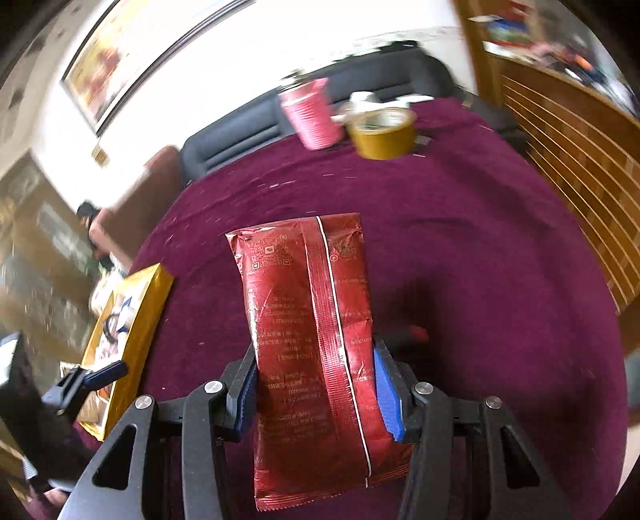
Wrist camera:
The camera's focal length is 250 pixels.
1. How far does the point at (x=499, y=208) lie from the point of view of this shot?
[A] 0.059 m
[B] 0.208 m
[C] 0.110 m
B
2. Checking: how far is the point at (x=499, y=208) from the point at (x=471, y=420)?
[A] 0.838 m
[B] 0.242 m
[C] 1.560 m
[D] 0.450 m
B
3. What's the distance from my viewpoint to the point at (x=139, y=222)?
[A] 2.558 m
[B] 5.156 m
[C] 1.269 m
C
